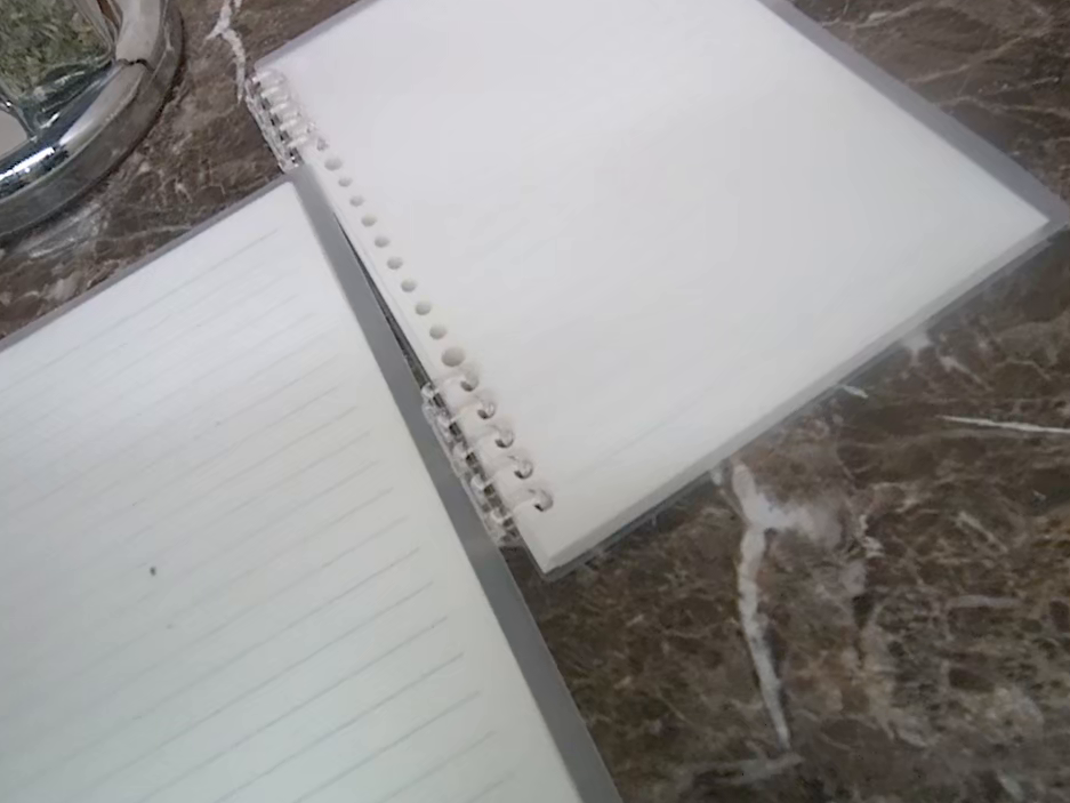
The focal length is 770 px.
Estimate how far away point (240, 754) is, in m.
0.178
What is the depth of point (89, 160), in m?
0.280
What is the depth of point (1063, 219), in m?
0.191
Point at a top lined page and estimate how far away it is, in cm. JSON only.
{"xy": [656, 216], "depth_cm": 21.9}
